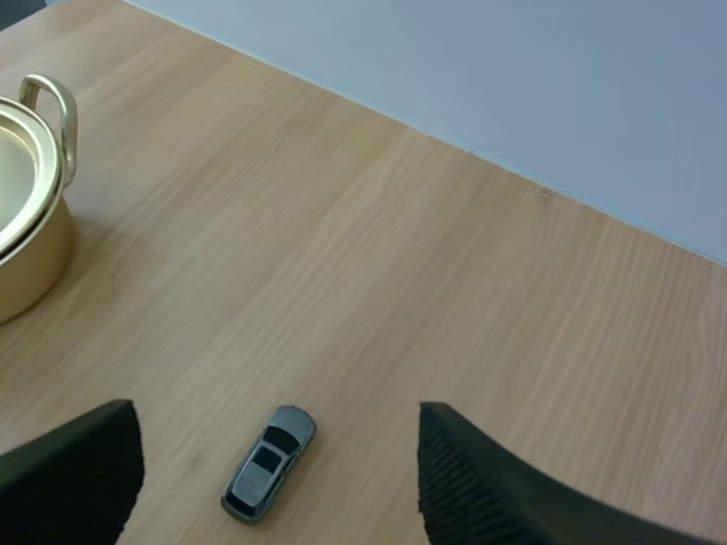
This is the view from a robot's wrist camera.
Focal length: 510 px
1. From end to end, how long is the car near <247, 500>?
~7 cm
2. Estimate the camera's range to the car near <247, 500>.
~26 cm
